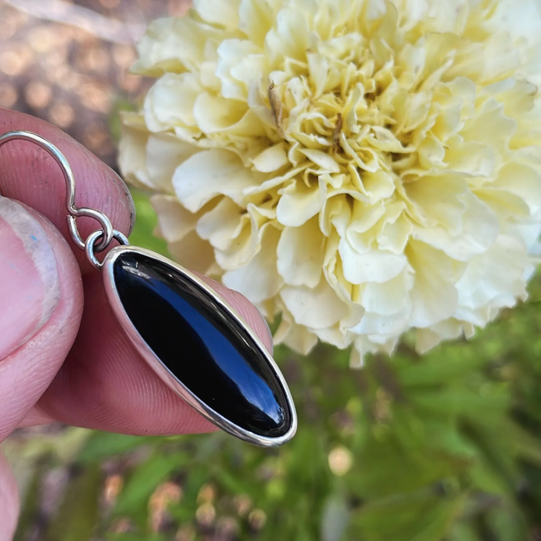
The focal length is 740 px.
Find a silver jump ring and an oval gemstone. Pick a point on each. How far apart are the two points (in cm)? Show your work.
Silver jump ring: at (94, 249), depth ≈ 8.2 cm
Oval gemstone: at (202, 344), depth ≈ 7.7 cm
Difference in the image plane ≈ 1.6 cm
Depth difference = 8.2 - 7.7 = 0.5 cm
Straight-line distance = √(difference in the image plane² + depth difference²) = √(1.6² + 0.5²) = 1.7 cm
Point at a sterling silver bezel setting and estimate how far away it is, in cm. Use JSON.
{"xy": [167, 373], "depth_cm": 7.7}
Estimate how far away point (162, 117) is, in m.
0.086
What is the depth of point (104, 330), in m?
0.093
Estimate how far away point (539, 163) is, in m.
0.085
